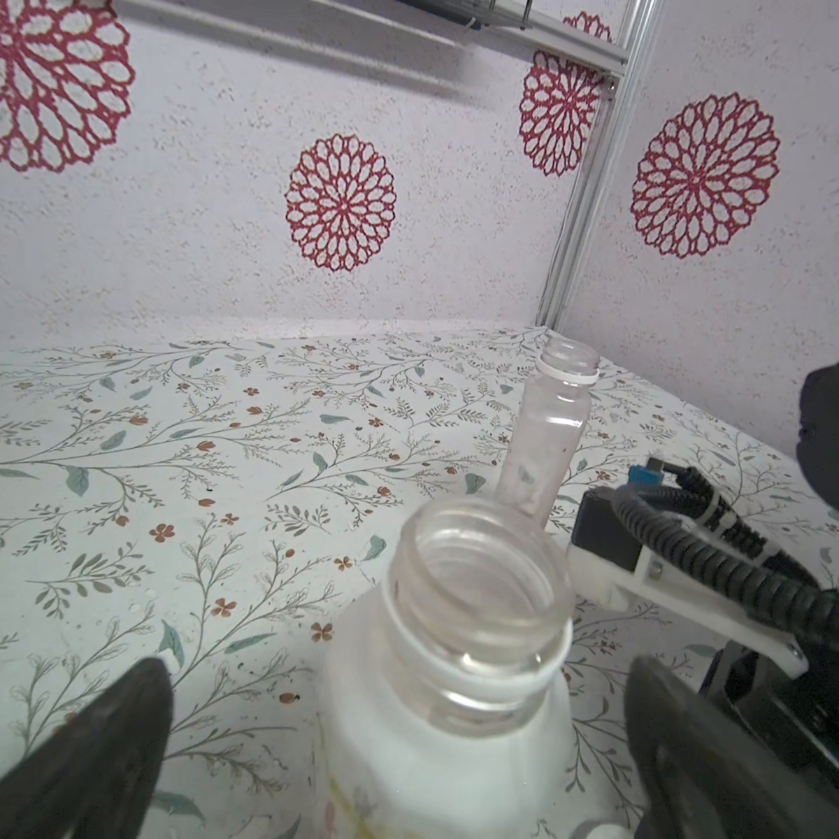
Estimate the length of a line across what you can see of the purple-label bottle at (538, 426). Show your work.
Physical size ~ 4.5 cm
Opposite edges: (516, 419), (580, 440)
Apparent size = sqrt((580 - 516)**2 + (440 - 419)**2) = 67 px
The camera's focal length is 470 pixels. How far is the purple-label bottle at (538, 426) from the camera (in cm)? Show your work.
Depth = focal length * physical size / apparent size = 470 * 4.5 / 67 = 31.6 cm
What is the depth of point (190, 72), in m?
0.508
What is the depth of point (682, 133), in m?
0.679
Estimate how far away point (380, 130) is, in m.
0.628
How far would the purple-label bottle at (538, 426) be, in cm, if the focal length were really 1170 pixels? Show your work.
Depth = focal length * physical size / apparent size = 1170 * 4.5 / 67 = 78.6 cm
